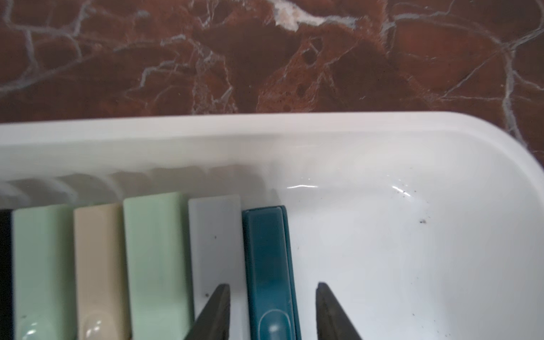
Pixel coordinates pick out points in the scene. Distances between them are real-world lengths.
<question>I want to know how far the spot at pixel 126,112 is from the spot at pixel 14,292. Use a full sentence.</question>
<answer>The distance of the spot at pixel 126,112 from the spot at pixel 14,292 is about 10.7 cm.</answer>
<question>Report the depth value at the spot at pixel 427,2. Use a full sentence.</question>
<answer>The range from the camera to the spot at pixel 427,2 is 19.0 cm.</answer>
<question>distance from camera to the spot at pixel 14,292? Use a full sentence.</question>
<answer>The range from the camera to the spot at pixel 14,292 is 11.9 cm.</answer>
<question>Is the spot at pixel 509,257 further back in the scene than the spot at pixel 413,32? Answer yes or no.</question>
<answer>No.</answer>
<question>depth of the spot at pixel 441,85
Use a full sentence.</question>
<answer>From where the picture was taken, the spot at pixel 441,85 is about 18.5 cm away.</answer>
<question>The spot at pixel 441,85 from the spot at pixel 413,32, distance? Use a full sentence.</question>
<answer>As the crow flies, the spot at pixel 441,85 to the spot at pixel 413,32 is 4.5 cm.</answer>
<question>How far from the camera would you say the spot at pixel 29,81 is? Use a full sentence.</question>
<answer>Seen from the camera, the spot at pixel 29,81 lies at a depth of 16.1 cm.</answer>
